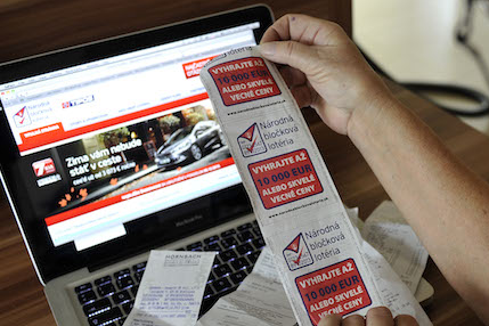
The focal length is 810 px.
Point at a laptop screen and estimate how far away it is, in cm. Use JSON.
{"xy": [120, 138], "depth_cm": 83.7}
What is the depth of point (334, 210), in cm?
79.0
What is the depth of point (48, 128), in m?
0.807
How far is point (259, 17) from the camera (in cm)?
88.2
